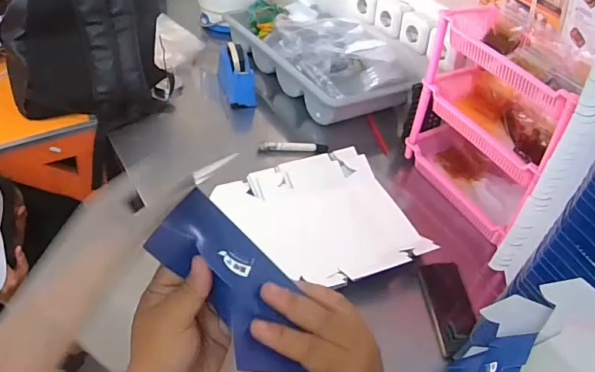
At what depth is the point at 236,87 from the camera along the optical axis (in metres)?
1.055

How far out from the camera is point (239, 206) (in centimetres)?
82.0

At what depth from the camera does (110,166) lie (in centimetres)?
97.3

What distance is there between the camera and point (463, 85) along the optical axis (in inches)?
37.12

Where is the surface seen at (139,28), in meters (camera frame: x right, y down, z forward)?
(-0.332, -0.347, 0.957)

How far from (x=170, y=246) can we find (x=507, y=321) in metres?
0.387

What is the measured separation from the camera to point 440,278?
3.410 feet

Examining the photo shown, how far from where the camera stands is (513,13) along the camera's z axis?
85.1 cm

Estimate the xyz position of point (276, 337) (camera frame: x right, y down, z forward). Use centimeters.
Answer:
(-0.9, 9.2, 28.3)

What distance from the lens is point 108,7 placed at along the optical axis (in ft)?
2.965

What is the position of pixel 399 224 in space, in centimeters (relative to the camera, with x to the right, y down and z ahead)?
(17.9, 6.5, 80.6)

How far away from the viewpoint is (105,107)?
3.070 ft

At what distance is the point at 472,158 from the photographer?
3.294 ft

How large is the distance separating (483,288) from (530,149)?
26.6 centimetres
